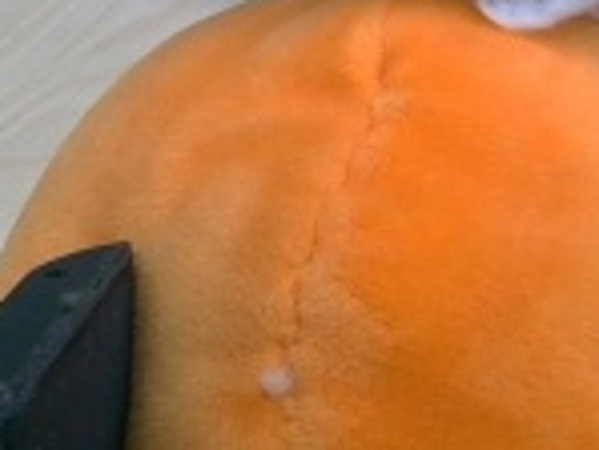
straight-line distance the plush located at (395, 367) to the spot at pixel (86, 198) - 4.7 cm
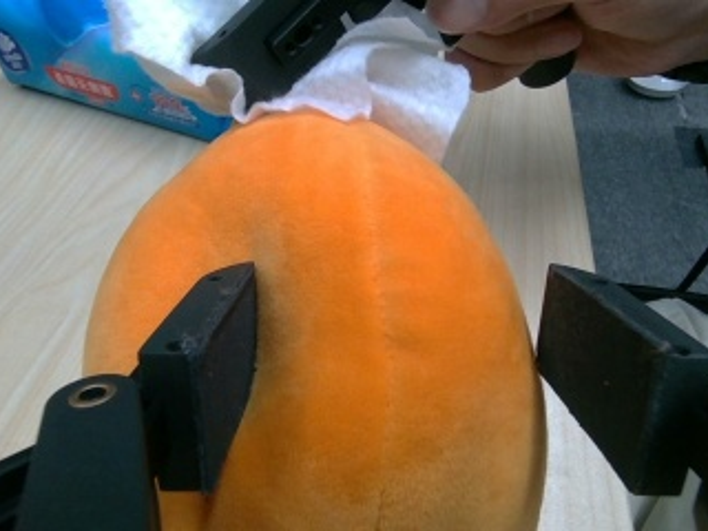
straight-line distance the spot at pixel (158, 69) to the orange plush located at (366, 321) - 8.7 cm
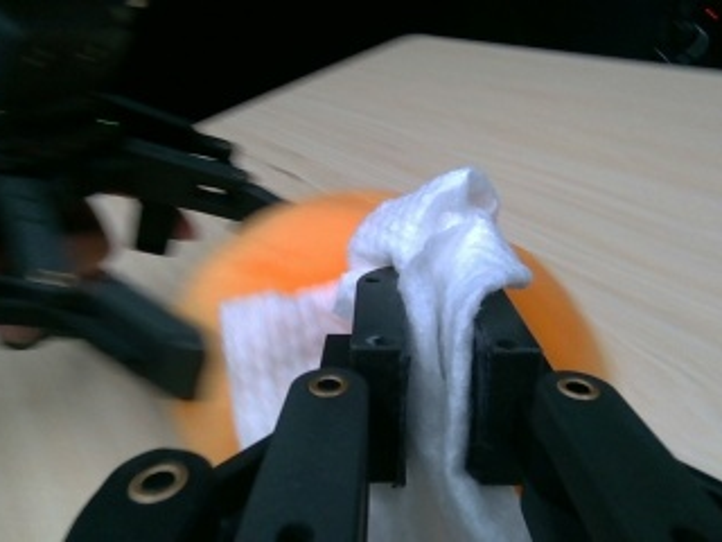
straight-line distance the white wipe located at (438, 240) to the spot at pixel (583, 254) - 20.8 cm
